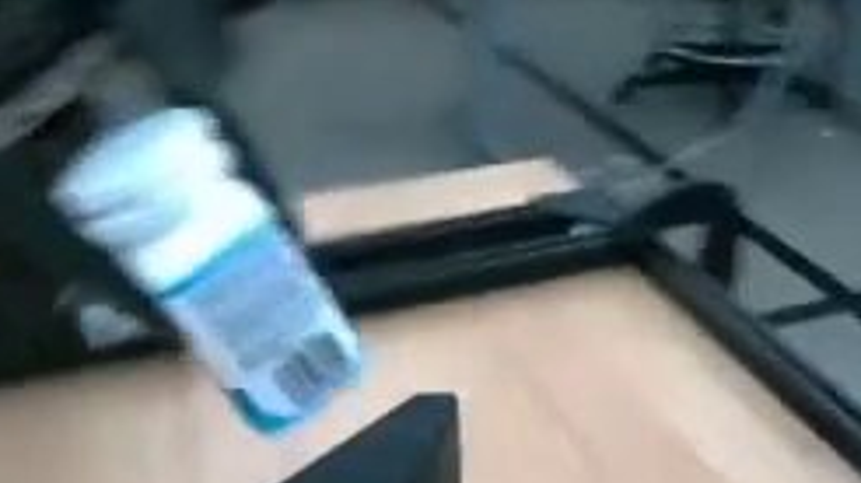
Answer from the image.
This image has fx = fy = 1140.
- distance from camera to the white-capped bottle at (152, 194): 27.1 centimeters
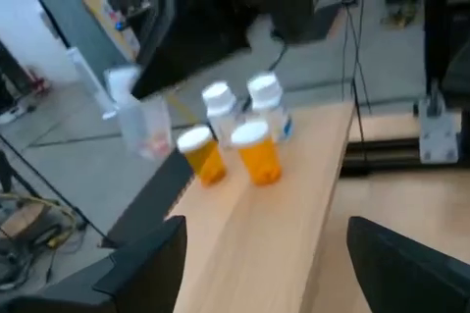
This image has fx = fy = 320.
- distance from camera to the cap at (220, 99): 43.9 centimeters
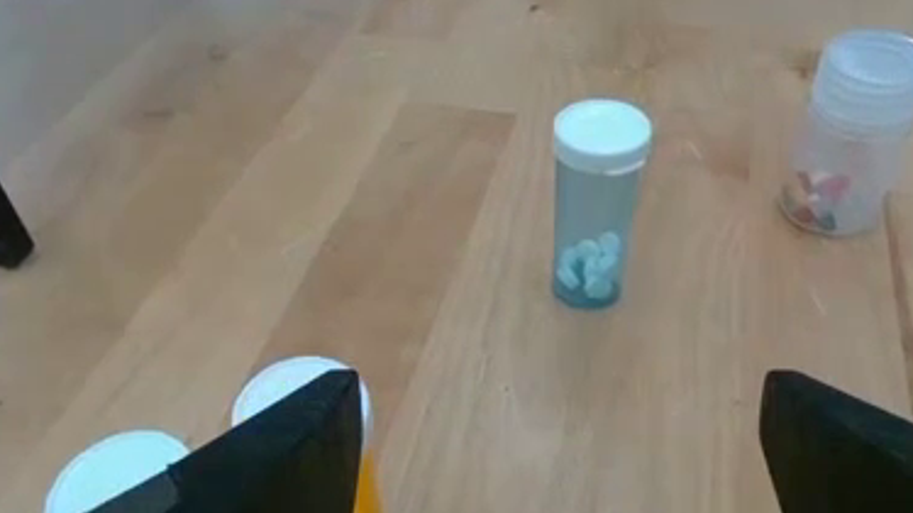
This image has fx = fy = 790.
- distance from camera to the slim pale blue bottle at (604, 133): 21.1 centimeters
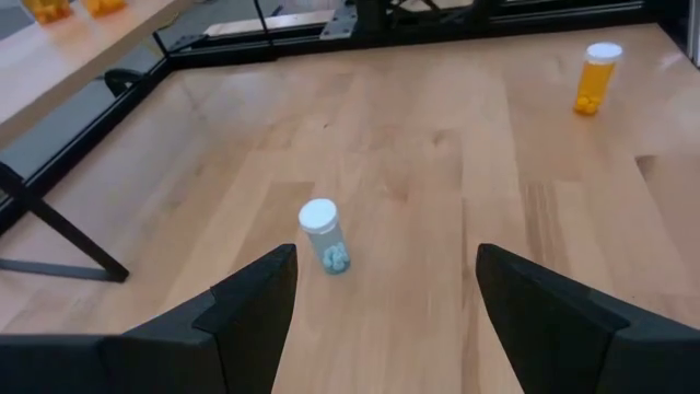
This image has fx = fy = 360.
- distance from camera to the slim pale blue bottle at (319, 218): 23.6 centimeters
